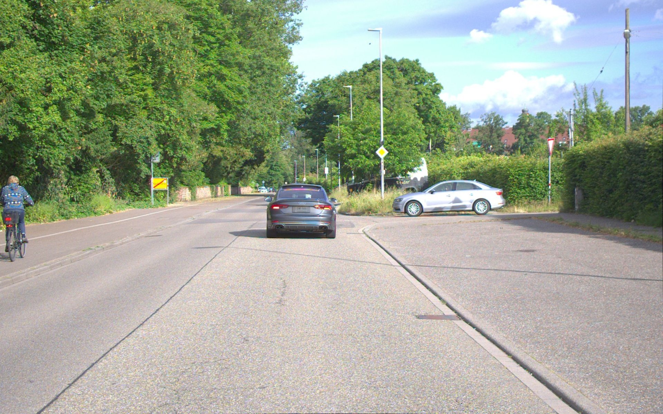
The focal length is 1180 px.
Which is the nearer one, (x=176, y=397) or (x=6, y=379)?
(x=176, y=397)

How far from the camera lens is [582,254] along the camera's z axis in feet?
74.6

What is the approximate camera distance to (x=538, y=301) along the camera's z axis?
1544 cm

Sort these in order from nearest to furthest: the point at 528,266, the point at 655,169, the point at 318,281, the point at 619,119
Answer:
the point at 318,281 → the point at 528,266 → the point at 655,169 → the point at 619,119

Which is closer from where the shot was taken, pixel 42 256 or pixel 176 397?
pixel 176 397

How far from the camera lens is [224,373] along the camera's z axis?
9624 millimetres

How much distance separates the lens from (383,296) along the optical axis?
16.6 metres

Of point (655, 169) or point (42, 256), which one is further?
point (655, 169)

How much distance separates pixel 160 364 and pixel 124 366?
0.38 metres

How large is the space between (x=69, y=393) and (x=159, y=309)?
6.13 meters

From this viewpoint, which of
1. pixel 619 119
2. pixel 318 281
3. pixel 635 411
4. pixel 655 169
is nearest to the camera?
pixel 635 411

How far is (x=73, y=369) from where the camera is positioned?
33.1 ft

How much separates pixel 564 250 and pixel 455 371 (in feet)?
47.3

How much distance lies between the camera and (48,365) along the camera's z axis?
404 inches

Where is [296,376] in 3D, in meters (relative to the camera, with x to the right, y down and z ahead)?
(-0.27, 1.41, 9.66)

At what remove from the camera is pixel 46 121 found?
3677cm

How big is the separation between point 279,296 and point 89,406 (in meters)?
8.01

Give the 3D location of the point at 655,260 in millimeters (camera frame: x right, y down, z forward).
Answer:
(5744, 1011, 20835)

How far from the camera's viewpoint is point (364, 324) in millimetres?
13297

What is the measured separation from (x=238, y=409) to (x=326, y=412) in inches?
25.2

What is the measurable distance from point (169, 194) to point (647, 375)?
230 ft

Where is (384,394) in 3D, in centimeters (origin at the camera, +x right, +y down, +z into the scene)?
(41, 142, 882)

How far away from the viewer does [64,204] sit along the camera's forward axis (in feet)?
156
